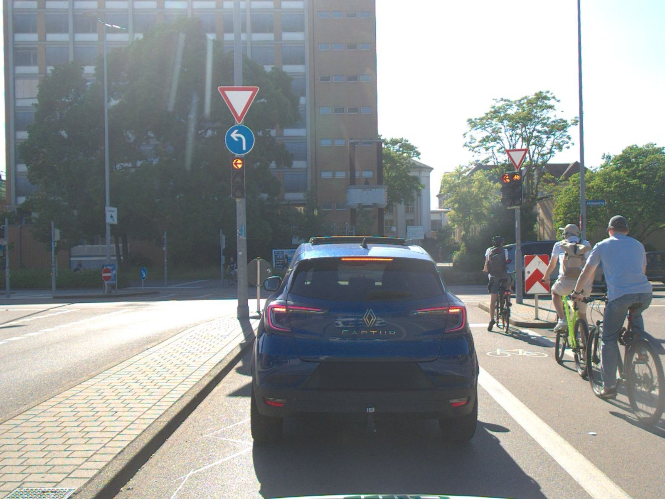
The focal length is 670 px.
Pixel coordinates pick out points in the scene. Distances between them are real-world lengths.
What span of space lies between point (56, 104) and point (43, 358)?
47.2m

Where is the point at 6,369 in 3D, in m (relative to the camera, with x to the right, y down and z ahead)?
(-4.33, 1.52, 9.12)

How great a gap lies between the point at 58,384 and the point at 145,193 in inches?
1696

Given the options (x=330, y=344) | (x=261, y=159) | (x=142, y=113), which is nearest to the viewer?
(x=330, y=344)

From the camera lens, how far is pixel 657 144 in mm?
46281

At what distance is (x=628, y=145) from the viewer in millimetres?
45763

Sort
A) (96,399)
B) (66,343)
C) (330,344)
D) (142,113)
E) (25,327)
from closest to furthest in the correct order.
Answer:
(330,344), (96,399), (66,343), (25,327), (142,113)

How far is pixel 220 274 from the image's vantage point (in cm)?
5134

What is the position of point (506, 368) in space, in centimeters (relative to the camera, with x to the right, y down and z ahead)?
(225, 147, 862)

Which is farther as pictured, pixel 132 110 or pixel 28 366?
pixel 132 110

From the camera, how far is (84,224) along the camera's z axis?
53780 millimetres

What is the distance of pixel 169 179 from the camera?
171 feet

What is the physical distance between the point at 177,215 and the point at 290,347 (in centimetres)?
4708

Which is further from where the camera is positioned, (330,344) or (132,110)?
(132,110)

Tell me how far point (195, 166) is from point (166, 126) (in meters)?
4.35

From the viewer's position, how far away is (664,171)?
40.6m

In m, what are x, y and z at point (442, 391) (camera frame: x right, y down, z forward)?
(0.79, 0.98, 4.81)

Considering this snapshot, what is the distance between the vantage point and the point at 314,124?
3135 inches

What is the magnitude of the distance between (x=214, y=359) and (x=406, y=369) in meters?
4.35

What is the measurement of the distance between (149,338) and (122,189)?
3911 centimetres

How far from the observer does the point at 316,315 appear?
16.0ft

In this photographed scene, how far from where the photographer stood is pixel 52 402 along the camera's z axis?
627 cm

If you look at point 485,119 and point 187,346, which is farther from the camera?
point 485,119
